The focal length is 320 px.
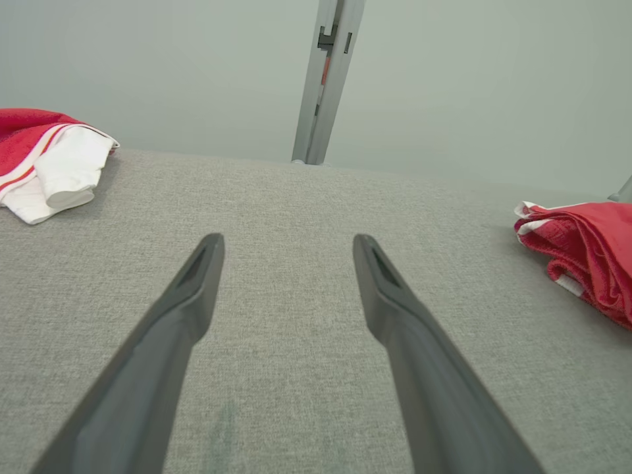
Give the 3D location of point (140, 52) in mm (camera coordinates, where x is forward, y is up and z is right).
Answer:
(506, 319, -300)

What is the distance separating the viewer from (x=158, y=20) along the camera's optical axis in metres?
0.49

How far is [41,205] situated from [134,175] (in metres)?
0.09

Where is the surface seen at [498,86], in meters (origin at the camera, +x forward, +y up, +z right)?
(0.709, 0.322, 0.387)

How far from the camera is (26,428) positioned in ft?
0.40

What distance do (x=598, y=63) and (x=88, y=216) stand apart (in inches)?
39.73

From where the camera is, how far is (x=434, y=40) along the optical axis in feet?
2.03

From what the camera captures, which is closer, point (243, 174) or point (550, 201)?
point (243, 174)

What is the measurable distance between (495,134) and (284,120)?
0.50 metres

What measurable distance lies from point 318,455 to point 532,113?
88.0 cm

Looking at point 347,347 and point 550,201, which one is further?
point 550,201

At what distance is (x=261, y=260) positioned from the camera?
0.764ft

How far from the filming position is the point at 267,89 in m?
0.60

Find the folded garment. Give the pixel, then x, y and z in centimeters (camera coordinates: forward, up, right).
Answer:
(629, 263), at (25.1, -1.9, 22.8)

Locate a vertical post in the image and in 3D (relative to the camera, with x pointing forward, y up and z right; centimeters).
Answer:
(322, 78), at (62.2, 31.0, 1.4)

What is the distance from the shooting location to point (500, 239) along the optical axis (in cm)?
33.4

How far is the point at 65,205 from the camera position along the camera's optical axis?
0.726 feet

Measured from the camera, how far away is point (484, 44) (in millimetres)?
645
